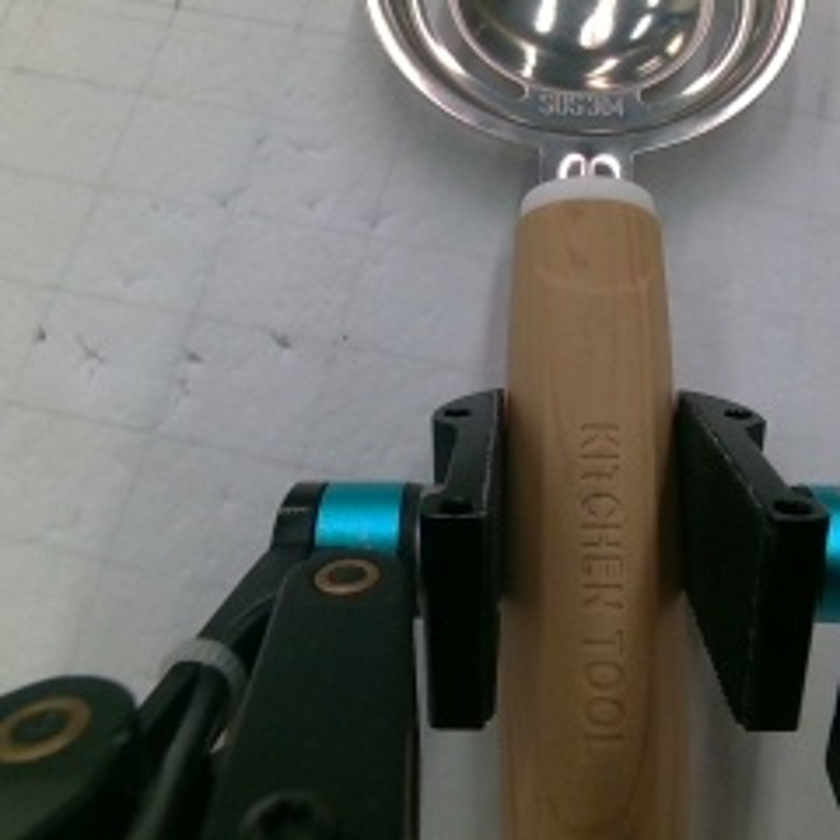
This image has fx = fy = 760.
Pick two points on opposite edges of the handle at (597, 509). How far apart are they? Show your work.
Actual span ~ 1.8 cm
Edges: (512, 509), (673, 509)
Apparent span = 673 - 512 = 161 px
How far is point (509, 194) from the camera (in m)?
0.13
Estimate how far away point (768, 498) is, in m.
0.07
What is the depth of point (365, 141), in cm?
13.2
